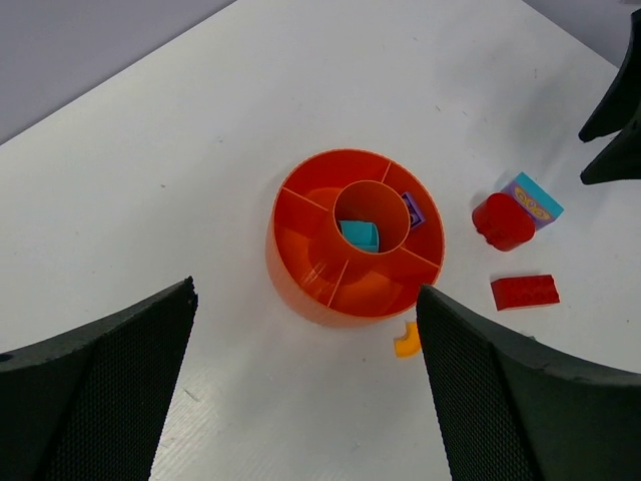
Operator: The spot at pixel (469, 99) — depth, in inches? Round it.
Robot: 20 inches
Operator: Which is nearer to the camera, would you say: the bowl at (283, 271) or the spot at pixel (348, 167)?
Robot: The bowl at (283, 271)
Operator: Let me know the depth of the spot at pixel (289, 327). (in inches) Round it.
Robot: 15 inches
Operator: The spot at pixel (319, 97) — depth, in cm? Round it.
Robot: 48 centimetres
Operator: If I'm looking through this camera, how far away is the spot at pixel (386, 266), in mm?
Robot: 359 millimetres
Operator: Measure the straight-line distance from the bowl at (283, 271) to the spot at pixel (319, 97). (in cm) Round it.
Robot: 27 centimetres
